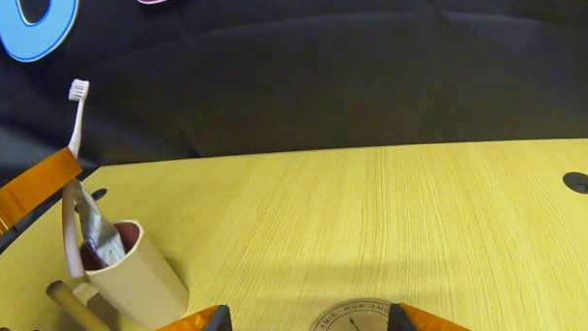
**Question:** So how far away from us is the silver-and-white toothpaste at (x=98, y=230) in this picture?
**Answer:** That's 21.5 centimeters.

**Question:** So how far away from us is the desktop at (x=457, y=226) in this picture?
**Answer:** That's 29.5 centimeters.

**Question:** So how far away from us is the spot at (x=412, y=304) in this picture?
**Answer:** That's 22.5 centimeters.

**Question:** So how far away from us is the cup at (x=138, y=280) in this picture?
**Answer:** That's 21.9 centimeters.

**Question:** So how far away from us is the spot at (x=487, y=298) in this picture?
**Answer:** That's 20.4 centimeters.

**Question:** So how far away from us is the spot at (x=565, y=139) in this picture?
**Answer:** That's 37.3 centimeters.

